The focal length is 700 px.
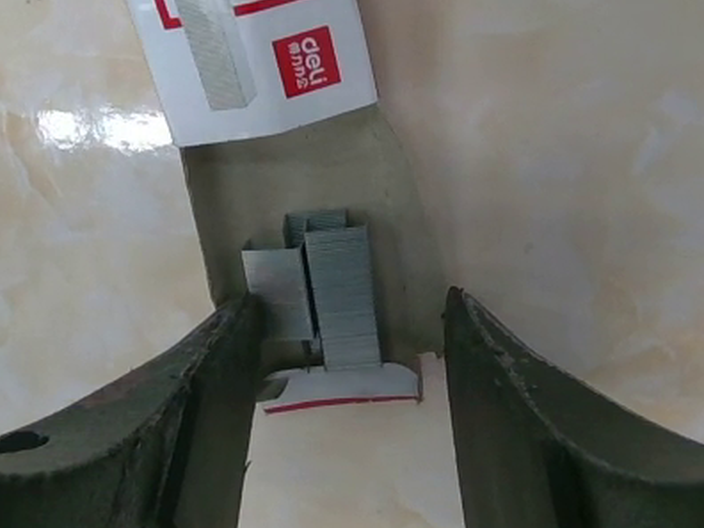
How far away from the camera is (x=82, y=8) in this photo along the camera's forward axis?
12.9 cm

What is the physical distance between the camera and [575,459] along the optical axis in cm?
6.8

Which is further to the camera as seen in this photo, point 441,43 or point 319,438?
point 319,438

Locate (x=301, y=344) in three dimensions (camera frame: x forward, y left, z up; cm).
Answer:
(15.5, 1.1, -1.7)

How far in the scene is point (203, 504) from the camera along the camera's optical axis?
0.317 feet

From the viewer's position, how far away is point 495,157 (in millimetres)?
138

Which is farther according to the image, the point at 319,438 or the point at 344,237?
the point at 319,438

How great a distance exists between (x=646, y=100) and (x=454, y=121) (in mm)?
37

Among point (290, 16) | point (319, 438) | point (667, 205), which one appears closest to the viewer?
point (290, 16)

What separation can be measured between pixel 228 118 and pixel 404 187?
3.9cm

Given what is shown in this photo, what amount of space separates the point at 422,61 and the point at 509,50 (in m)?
0.017

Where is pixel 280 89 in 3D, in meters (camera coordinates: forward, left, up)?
(0.123, 0.013, 0.031)

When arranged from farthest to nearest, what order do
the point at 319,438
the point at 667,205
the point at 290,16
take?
1. the point at 319,438
2. the point at 667,205
3. the point at 290,16

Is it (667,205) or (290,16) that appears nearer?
(290,16)

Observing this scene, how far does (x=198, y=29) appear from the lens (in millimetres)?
117

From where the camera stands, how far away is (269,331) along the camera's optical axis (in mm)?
152

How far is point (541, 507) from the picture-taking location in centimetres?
7.3

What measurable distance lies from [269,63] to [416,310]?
63 mm

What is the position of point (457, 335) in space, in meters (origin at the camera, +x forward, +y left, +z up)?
(0.130, -0.020, -0.013)

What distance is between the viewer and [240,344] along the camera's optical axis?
0.411ft

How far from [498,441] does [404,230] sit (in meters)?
0.061

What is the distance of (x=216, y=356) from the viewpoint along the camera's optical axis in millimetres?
108

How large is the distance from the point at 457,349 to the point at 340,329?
0.030 m
